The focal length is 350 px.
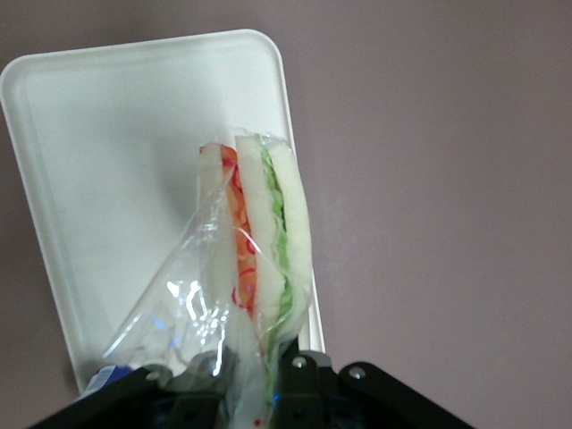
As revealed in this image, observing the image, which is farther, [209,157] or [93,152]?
[93,152]

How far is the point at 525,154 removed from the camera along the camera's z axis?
39.4cm

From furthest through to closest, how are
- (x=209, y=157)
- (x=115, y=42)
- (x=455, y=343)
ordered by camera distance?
1. (x=455, y=343)
2. (x=115, y=42)
3. (x=209, y=157)

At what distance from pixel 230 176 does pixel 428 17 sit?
32.6cm

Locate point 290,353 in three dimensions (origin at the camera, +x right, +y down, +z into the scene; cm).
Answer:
(0.0, 4.7, 11.6)

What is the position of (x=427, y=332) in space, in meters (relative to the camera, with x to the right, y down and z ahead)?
(0.165, 0.142, 0.412)

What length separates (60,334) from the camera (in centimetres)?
36.2

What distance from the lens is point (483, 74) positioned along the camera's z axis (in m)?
0.376

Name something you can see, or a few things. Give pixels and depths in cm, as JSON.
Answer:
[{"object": "cream-beige tray", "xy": [107, 152], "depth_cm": 34.1}, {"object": "sandwich", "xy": [264, 242], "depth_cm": 14.5}]

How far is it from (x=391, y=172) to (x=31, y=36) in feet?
1.242

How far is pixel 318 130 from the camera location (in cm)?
36.4

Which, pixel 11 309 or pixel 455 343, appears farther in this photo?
pixel 455 343

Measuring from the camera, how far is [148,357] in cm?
37.1

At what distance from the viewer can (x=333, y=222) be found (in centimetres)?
38.0

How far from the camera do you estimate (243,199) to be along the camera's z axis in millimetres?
156

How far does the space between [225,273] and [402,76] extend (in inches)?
12.62

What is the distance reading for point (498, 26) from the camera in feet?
1.215

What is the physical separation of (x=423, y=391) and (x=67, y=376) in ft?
1.351
